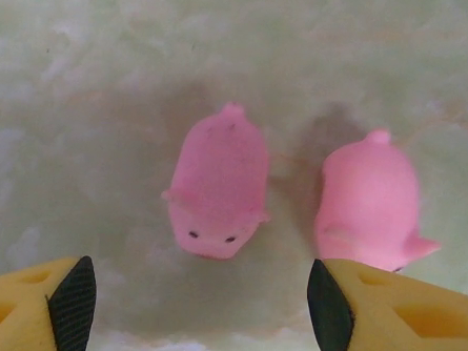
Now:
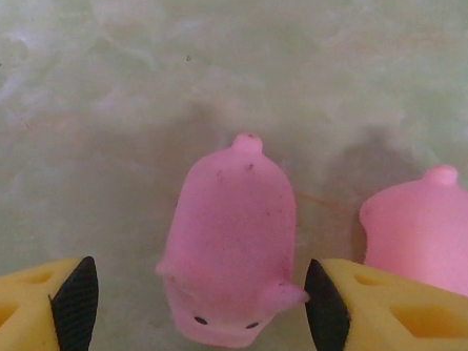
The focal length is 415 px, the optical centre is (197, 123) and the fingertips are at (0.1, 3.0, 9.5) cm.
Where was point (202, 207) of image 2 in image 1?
[195, 154]
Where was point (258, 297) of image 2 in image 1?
[235, 219]
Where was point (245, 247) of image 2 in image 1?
[227, 184]
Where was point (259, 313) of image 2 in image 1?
[235, 229]
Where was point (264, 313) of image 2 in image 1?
[239, 229]
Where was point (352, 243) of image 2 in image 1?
[315, 192]
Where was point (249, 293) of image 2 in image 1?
[229, 216]
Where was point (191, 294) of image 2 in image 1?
[188, 217]
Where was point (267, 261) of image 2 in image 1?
[243, 194]
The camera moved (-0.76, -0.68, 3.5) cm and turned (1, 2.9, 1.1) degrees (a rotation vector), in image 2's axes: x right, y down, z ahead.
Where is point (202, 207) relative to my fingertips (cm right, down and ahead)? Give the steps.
In image 1: (195, 154)
Lens distortion: small
With the camera's turn undone = (195, 154) rotated by (-1, -2.9, -1.1) degrees = (175, 162)
Disparity in y = 162 - 207 = -45 px
Pixels from centre = 162 - 123 = 39 px
Depth = (focal length * move down - pixels from centre * move ahead) / disparity = (415 * (-0.68) - 39 * 3.5) / (-45) = (-282.2 - 136.5) / (-45) = -418.7 / (-45) = 9.3 cm
Right of the camera = (x - centre x) * depth / focal length = (202 - 197) * 9.3 / 415 = 0.1 cm
Down from the camera = (y - centre y) * depth / focal length = (207 - 123) * 9.3 / 415 = 1.9 cm
From the fingertips = (right, down, depth) - fingertips = (0.1, 1.9, 9.3) - (0.1, 3.0, 9.5) = (0.0, -1.1, -0.2) cm
Between the fingers? maybe
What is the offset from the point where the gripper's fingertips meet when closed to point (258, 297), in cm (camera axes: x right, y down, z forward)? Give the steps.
In image 1: (235, 219)
Lens distortion: small
With the camera's turn undone = (235, 219) rotated by (-1, -2.9, -1.1) degrees = (216, 226)
Disparity in y = 226 - 297 = -71 px
Pixels from centre = 226 - 123 = 103 px
Depth = (focal length * move down - pixels from centre * move ahead) / disparity = (415 * (-0.68) - 103 * 3.5) / (-71) = (-282.2 - 360.5) / (-71) = -642.7 / (-71) = 9.1 cm
Right of the camera = (x - centre x) * depth / focal length = (258 - 197) * 9.1 / 415 = 1.3 cm
Down from the camera = (y - centre y) * depth / focal length = (297 - 123) * 9.1 / 415 = 3.8 cm
From the fingertips = (right, down, depth) - fingertips = (1.3, 3.8, 9.1) - (0.1, 3.0, 9.5) = (1.2, 0.8, -0.4) cm
Between the fingers? yes
